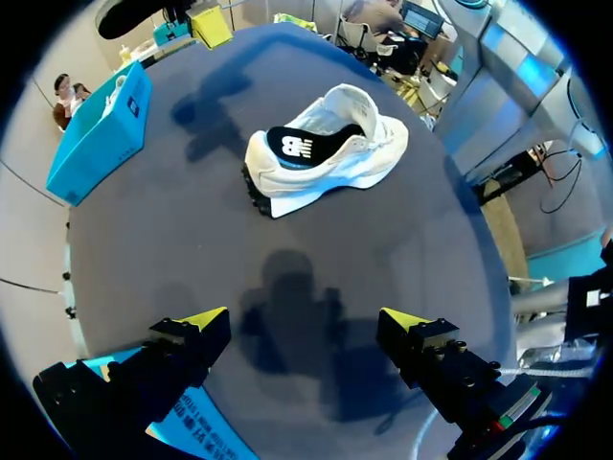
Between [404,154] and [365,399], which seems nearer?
[365,399]

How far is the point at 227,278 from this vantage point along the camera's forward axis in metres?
0.269

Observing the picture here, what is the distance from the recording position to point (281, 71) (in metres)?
0.403

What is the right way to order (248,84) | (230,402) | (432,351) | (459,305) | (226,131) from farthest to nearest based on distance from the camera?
(248,84)
(226,131)
(459,305)
(230,402)
(432,351)

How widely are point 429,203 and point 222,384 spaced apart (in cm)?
46.2

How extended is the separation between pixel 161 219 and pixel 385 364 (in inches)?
17.11

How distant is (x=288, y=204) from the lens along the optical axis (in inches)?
11.08

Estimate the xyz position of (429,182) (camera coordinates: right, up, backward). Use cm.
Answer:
(24.2, 10.1, -33.1)

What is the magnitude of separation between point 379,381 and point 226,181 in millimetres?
406

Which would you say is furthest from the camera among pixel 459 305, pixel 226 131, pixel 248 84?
pixel 248 84

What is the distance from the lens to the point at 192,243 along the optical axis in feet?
0.914

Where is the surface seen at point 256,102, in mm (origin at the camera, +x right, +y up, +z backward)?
(-106, 288, -363)

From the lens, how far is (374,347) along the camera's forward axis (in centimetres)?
25.4

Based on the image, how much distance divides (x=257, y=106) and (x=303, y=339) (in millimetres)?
439

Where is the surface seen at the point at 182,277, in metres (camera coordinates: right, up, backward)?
(-0.187, -0.065, -0.264)

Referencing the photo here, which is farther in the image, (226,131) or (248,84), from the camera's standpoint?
(248,84)

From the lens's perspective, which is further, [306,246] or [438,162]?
[438,162]

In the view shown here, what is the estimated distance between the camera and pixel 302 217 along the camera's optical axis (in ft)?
0.980

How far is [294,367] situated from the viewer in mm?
242

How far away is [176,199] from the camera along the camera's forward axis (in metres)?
0.296

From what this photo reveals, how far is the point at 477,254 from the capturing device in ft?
0.983

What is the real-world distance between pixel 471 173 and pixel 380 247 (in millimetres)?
693

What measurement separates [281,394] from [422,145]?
53.5 centimetres
